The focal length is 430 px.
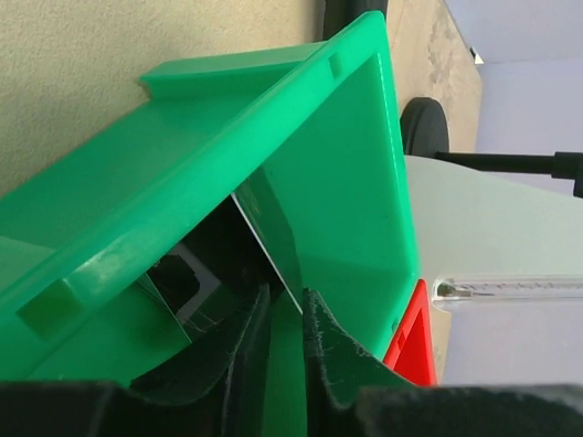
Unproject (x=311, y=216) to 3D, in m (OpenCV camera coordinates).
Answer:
(0.009, -0.001, 0.197)

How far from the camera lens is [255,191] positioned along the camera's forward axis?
0.19 metres

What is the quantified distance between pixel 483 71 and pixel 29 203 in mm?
670

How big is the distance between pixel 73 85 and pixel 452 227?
21.2cm

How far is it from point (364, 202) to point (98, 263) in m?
0.12

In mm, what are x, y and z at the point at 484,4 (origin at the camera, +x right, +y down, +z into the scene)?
(225, -249, 492)

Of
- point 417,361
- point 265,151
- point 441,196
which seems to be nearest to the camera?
point 265,151

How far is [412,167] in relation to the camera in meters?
0.28

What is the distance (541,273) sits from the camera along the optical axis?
23.1cm

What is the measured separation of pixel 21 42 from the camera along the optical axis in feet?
0.41

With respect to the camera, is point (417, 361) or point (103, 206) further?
point (417, 361)

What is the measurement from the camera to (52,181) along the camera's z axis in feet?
0.40

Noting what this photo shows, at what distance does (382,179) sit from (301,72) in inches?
2.76

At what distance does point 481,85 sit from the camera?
2.029 feet

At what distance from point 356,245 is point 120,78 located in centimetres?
11.5

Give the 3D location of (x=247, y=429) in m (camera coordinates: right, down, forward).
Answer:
(-0.009, 0.044, 0.089)

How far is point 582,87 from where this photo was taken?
56.9cm

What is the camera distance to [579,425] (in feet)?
0.10

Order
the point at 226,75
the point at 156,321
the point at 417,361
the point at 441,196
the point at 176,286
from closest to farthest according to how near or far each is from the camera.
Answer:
the point at 226,75 → the point at 176,286 → the point at 156,321 → the point at 417,361 → the point at 441,196

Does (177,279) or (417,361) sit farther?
(417,361)

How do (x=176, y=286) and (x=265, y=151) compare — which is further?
(x=176, y=286)

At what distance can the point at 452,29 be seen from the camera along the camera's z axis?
46.5cm

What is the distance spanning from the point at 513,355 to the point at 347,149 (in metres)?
0.55
